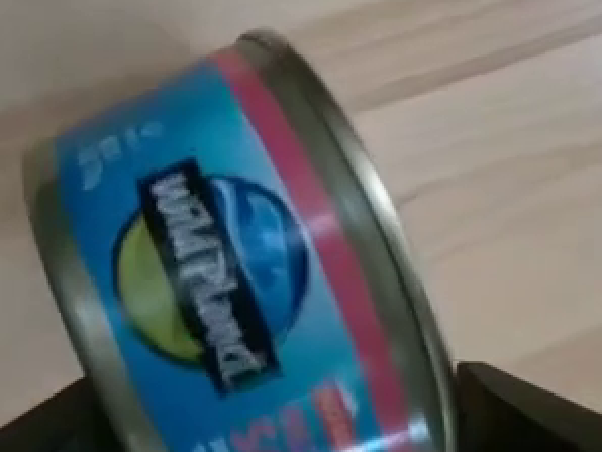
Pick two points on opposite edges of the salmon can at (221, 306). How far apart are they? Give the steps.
Actual size ≈ 4.4 cm
Edges: (85, 369), (399, 226)
Size in the image = √((399 − 85)² + (369 − 226)²) = 345 px
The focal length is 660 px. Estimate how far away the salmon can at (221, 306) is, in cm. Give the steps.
Depth = focal length × actual size ÷ size in the image = 660 × 4.4 ÷ 345 = 8.4 cm
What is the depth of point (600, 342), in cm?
21.8
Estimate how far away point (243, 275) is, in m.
0.080
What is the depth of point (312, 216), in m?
0.079
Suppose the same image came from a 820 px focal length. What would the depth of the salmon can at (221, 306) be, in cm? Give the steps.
Depth = focal length × actual size ÷ size in the image = 820 × 4.4 ÷ 345 = 10.5 cm
